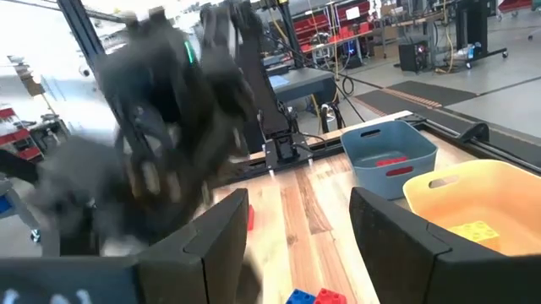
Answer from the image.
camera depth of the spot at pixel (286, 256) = 44 cm
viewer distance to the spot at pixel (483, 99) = 289 cm
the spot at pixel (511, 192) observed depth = 36 cm
